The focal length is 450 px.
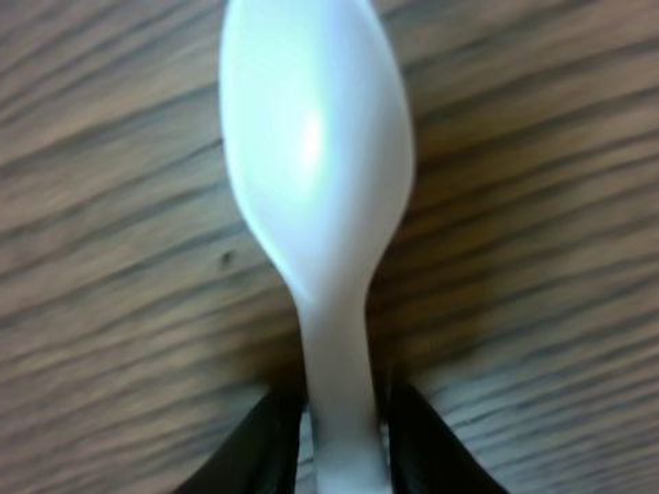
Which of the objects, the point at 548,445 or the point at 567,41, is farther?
the point at 548,445

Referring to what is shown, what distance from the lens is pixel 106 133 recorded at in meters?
0.09

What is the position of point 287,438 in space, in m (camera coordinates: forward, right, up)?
(0.084, -0.008, -0.036)

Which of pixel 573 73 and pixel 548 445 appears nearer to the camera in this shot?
pixel 573 73

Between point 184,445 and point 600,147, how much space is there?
4.27 inches

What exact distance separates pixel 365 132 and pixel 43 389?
9.2 cm

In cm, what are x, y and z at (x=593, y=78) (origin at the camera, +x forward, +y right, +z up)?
(7.9, 4.8, 3.0)

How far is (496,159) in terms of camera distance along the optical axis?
8.3 centimetres

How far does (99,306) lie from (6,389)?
3.2 cm

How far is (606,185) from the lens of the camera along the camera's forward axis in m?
0.08

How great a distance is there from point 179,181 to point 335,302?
0.04 meters

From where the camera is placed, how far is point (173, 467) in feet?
0.35

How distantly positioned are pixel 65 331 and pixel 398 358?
0.238ft

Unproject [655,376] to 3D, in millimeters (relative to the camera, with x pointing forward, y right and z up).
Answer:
(93, 70, -28)

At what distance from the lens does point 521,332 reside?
92 mm

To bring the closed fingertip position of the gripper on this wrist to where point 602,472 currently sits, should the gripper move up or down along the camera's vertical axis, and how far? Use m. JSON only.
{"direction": "down", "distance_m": 0.017}

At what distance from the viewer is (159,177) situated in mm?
88

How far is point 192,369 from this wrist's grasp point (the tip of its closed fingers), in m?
0.03

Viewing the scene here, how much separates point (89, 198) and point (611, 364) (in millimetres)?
113

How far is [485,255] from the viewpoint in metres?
0.09

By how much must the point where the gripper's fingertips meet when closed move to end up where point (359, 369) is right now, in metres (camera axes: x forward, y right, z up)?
(-0.004, 0.005, 0.009)

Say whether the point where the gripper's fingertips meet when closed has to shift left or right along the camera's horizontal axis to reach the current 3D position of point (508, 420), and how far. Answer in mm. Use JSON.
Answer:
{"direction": "right", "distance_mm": 38}

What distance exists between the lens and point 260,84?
7.8 cm

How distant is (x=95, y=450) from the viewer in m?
0.10
